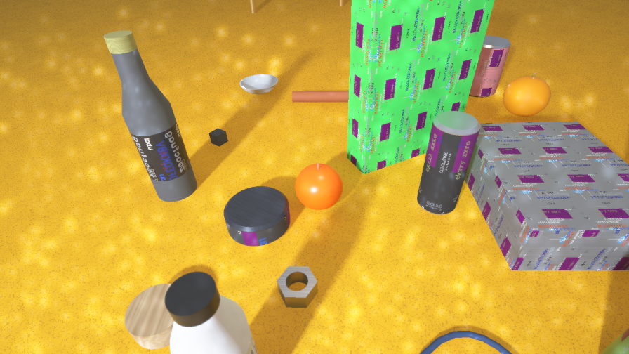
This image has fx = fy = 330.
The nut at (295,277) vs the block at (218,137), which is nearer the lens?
The nut

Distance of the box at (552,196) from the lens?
38 centimetres

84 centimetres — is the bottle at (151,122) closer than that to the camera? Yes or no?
Yes

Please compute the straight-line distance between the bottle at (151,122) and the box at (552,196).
49 centimetres

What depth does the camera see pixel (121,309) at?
37 centimetres

